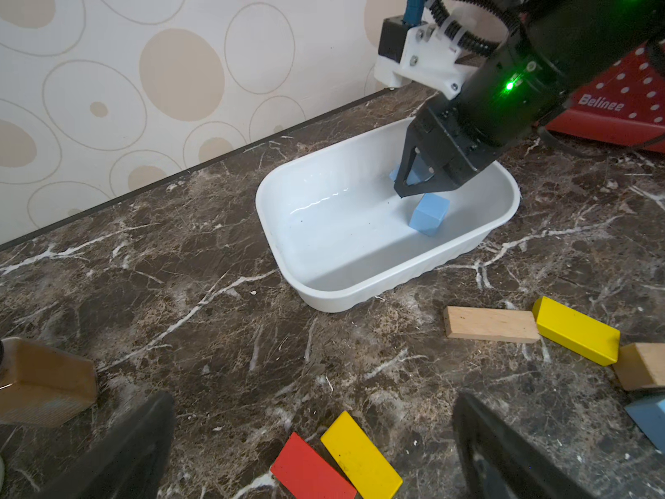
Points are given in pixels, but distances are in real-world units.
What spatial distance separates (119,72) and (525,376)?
0.527 meters

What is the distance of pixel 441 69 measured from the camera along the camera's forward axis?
0.766 ft

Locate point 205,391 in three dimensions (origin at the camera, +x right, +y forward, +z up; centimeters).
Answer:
(-11.8, 25.1, -12.3)

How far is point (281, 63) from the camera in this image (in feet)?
1.352

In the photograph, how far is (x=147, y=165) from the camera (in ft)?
1.328

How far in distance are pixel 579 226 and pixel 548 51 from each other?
23.8 centimetres

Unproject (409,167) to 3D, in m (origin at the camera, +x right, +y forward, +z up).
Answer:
(0.076, 0.285, 0.076)

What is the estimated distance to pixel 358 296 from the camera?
25.3 centimetres

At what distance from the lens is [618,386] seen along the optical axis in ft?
0.821

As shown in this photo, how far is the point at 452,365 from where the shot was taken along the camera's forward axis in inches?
10.25

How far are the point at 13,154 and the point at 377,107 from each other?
501mm

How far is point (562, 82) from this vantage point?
17.7 cm

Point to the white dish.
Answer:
(350, 302)

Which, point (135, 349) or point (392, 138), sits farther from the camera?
point (392, 138)

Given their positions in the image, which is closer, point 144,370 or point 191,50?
point 144,370

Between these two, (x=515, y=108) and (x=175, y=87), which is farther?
(x=175, y=87)

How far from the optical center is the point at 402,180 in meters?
0.298

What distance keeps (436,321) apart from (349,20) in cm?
42.0
